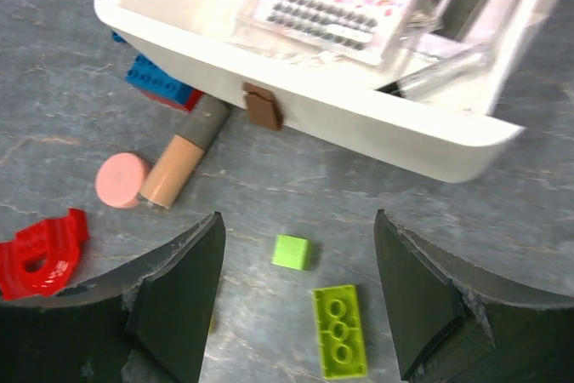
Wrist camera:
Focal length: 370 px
(1) Which side of the image would the pink disc move toward on its way to the drawer near [438, 136], the left or the right?
Solution: Right
(2) With respect to the camera, is the drawer near [438, 136] moved farther or closer when it's brought to the pink disc?
Solution: Farther
